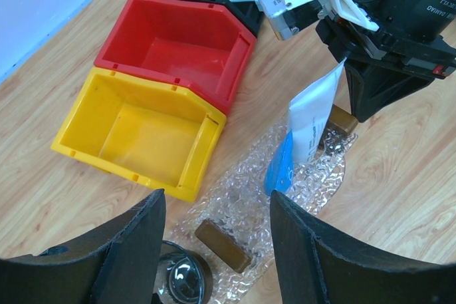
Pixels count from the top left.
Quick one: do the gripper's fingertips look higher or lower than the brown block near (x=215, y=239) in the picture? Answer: higher
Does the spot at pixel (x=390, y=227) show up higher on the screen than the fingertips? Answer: no
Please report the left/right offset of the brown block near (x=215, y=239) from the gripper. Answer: left: 0.3 cm
